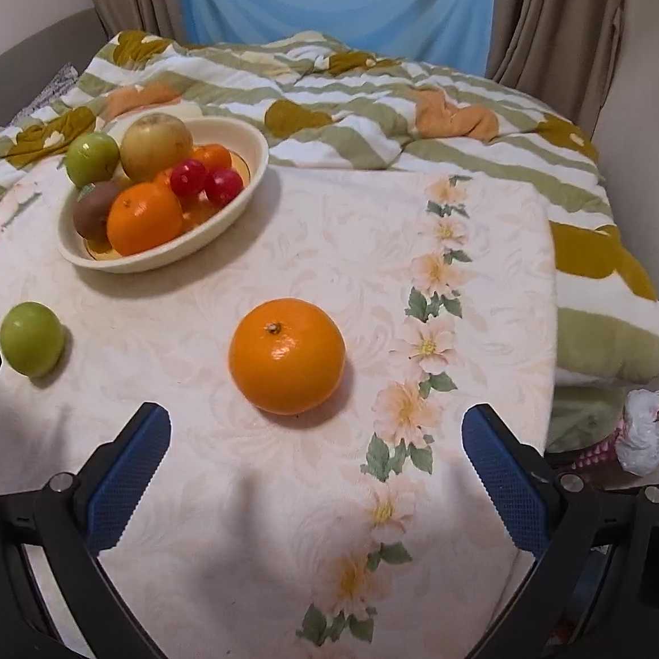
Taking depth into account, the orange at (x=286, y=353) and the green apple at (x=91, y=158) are 25.3 centimetres apart.
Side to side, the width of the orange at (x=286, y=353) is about 5.6 centimetres.
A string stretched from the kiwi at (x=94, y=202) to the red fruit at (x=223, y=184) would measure 10.8 centimetres.
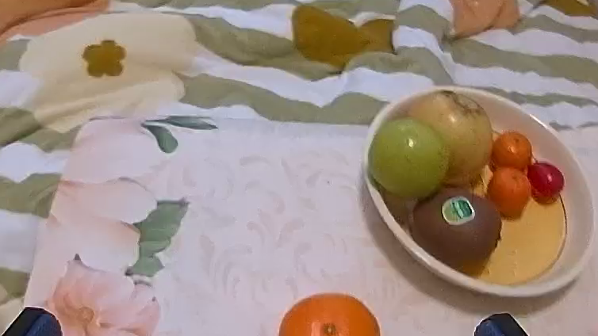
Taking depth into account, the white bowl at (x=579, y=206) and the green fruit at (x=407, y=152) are 17.7 centimetres apart.
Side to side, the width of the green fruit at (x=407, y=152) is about 5.4 centimetres.
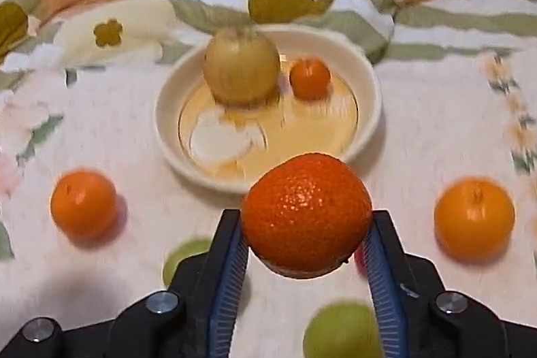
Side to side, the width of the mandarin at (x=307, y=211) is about 3.5 centimetres.
